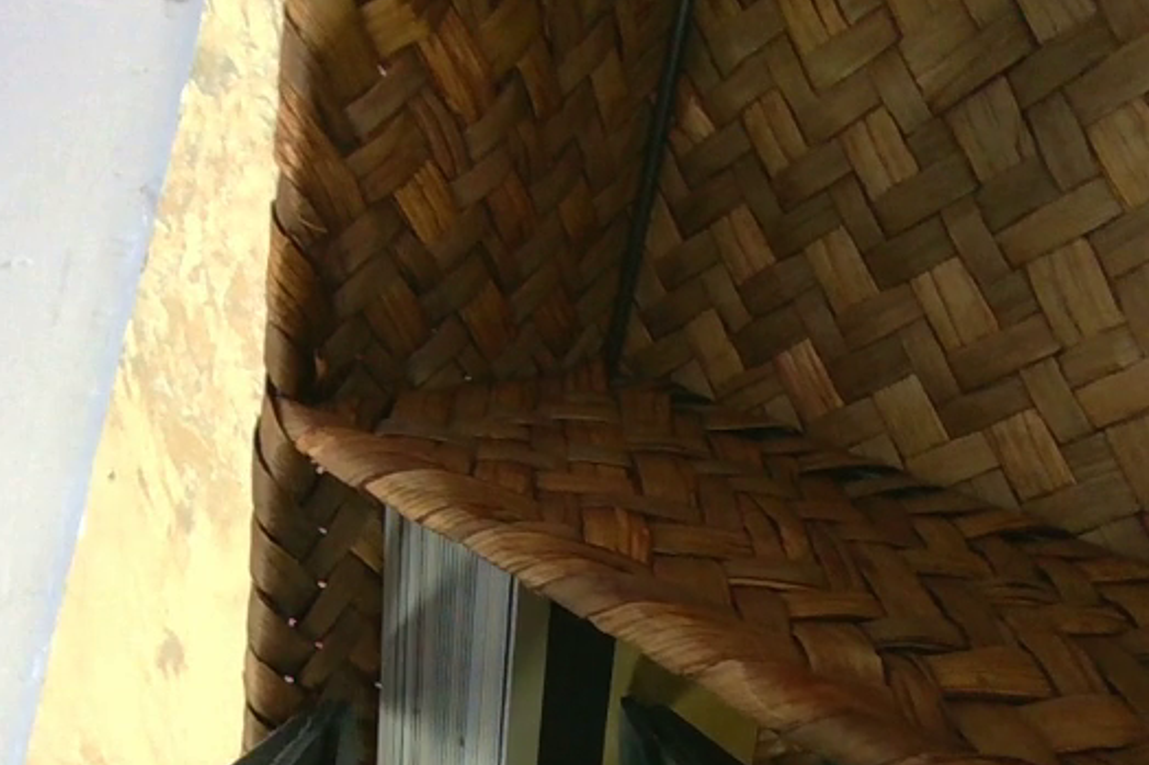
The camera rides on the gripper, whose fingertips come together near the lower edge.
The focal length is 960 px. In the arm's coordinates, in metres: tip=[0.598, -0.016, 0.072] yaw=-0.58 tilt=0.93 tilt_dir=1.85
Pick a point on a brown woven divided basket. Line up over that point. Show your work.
Brown woven divided basket: pixel (970, 481)
Spot straight below the gripper: (483, 758)
Offset right in the picture ~ 0.050 m
Offset up in the picture ~ 0.042 m
Picture right, in the arm's axes = (cos(yaw), sin(yaw)) = (cos(-0.58), sin(-0.58)) = (0.836, -0.548)
Picture up, in the arm's axes = (-sin(yaw), cos(yaw)) = (0.548, 0.836)
Move = offset right * picture right + offset up * picture up = 0.050 * (0.836, -0.548) + 0.042 * (0.548, 0.836) = (0.065, 0.008) m
Target = tip + move = (0.598, -0.016) + (0.065, 0.008) = (0.663, -0.008) m
Length of the move = sqrt(0.065**2 + 0.008**2) = 0.065 m
Lined up before the move (within 0.02 m)? 0.065 >= 0.02, so no
